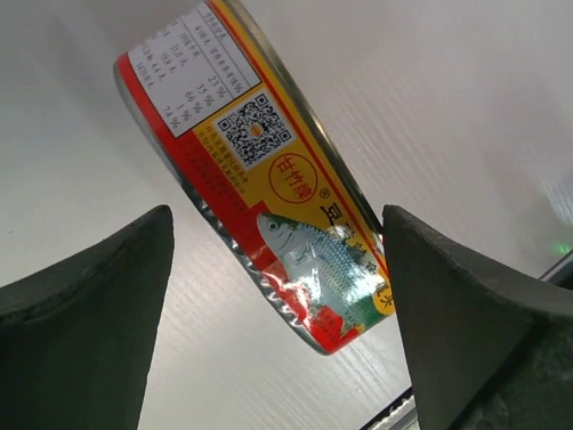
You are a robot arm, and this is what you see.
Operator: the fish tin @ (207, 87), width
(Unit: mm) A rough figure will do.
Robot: I'd estimate 44 millimetres.
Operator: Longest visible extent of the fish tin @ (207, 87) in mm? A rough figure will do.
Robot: About 118 millimetres, I think.
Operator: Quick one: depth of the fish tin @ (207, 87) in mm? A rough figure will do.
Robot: 127 millimetres, roughly.
